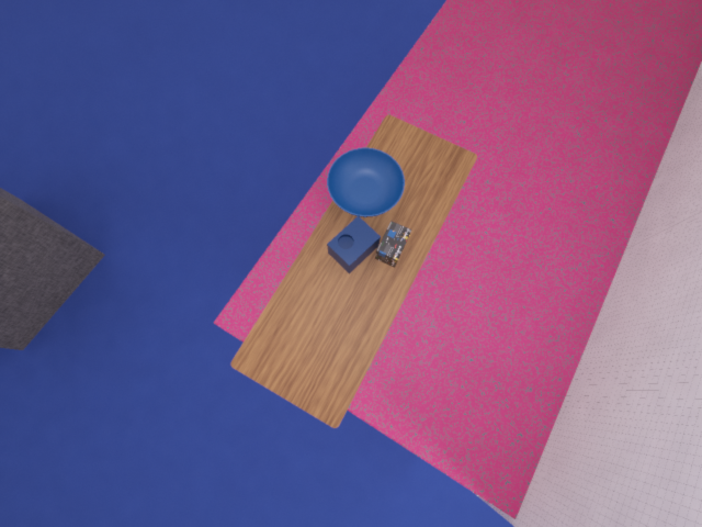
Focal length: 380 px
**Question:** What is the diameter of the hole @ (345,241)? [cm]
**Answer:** 3.3 cm.

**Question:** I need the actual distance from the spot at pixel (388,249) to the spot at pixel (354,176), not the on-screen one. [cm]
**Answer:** 21.4 cm.

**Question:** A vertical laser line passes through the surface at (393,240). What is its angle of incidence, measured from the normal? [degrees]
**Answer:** 0 deg.

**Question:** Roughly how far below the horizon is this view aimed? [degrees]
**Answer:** 72 deg.

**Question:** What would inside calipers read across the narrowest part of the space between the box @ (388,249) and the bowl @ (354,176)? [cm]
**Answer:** 2.4 cm.

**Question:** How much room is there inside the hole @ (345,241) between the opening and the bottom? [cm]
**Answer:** 1.1 cm.

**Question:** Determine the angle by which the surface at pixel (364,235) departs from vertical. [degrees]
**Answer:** 90 deg.

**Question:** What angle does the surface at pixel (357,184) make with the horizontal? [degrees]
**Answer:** 1 deg.

